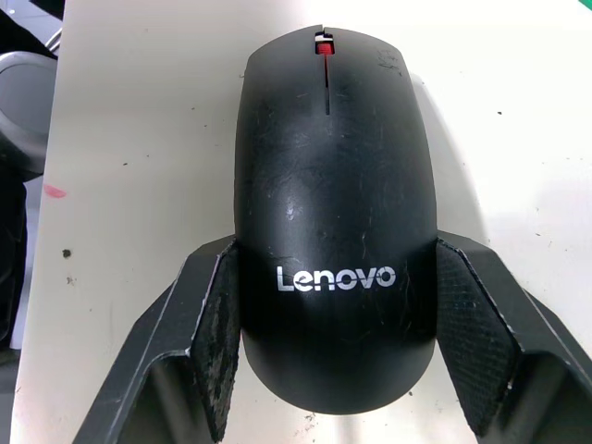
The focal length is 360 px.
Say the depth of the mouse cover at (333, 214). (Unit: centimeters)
8.1

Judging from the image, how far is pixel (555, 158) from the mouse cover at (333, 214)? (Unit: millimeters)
103

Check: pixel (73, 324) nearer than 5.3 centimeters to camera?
no

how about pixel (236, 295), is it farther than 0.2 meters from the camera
no

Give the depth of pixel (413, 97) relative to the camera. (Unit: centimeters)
10.6

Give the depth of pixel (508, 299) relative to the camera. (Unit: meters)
0.062

